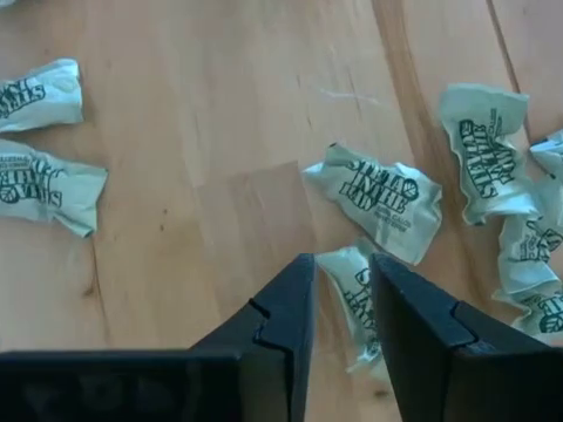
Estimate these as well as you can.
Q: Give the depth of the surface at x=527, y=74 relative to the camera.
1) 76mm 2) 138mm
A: 2
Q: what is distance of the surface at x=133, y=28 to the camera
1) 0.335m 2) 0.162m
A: 2
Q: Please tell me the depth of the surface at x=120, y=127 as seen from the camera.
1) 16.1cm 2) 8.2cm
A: 1
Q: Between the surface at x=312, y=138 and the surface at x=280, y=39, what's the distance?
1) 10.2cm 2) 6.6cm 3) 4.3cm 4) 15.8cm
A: 3
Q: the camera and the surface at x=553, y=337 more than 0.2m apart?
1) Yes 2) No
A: 2
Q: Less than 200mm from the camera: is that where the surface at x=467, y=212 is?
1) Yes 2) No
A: 1
